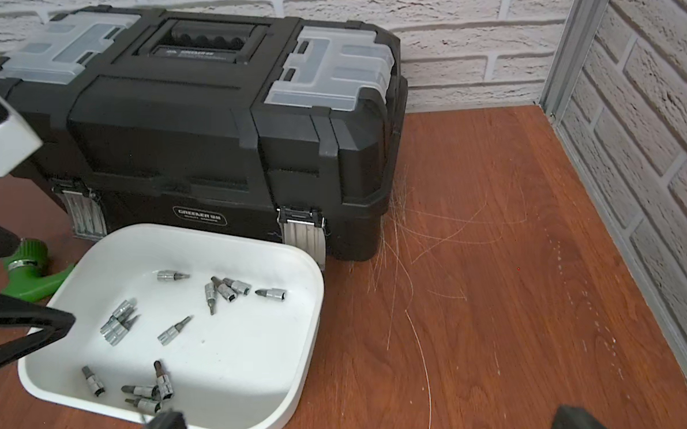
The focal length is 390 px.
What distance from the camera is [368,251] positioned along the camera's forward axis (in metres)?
0.425

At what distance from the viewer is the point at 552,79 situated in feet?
1.921

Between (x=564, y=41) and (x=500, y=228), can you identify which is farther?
(x=564, y=41)

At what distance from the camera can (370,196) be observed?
0.356 meters

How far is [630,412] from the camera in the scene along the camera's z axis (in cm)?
32.8

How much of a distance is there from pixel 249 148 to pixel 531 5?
444 millimetres

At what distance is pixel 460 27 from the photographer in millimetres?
546

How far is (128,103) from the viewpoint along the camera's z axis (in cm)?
36.2

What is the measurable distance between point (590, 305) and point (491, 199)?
0.528 ft

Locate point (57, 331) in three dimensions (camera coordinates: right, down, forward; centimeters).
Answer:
(-18.7, 7.2, 27.1)

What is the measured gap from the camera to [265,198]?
0.371 meters

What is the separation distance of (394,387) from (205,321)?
7.95 inches

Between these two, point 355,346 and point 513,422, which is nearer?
point 513,422

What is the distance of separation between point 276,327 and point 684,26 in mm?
504

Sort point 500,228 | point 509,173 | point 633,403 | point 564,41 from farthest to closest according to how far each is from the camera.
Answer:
point 564,41
point 509,173
point 500,228
point 633,403

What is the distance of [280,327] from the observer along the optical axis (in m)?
0.403

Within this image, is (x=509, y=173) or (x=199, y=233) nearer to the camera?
(x=199, y=233)

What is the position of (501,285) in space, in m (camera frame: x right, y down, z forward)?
(0.174, 0.072, 0.413)

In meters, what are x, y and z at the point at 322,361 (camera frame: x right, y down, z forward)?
(-0.019, 0.133, 0.382)

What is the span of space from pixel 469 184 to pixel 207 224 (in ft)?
1.066

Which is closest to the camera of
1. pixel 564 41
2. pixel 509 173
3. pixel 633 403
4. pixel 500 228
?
pixel 633 403

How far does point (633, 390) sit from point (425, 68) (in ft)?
1.519

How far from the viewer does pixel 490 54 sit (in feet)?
1.877
